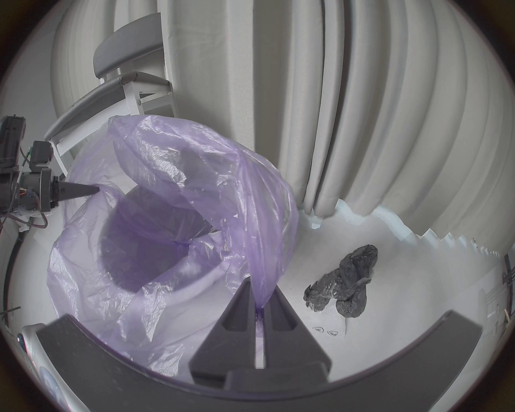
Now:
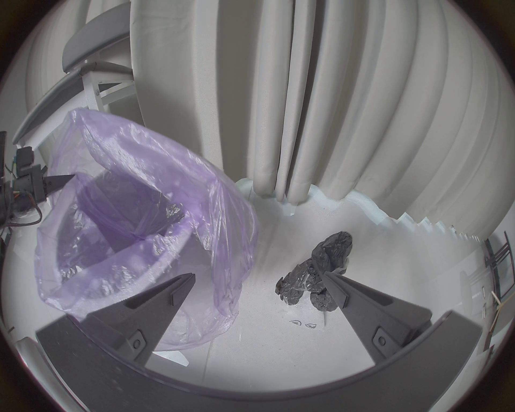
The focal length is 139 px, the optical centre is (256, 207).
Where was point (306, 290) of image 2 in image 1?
[332, 298]
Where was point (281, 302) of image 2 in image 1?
[306, 309]
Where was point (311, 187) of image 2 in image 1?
[339, 201]
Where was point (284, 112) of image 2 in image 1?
[316, 130]
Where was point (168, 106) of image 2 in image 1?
[205, 119]
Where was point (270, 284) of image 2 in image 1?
[296, 291]
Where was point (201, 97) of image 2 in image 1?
[238, 113]
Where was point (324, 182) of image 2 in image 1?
[351, 197]
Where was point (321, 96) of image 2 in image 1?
[351, 116]
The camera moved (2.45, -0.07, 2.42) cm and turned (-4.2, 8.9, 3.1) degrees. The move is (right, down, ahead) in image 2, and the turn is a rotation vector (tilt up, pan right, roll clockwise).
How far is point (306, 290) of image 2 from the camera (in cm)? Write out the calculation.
Same point in image 1: (332, 298)
Lens distortion: too large to triangulate
Estimated depth ≈ 19.9 cm
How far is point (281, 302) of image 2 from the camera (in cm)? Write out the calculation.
Same point in image 1: (306, 309)
Lens distortion: too large to triangulate
Estimated depth ≈ 26.1 cm
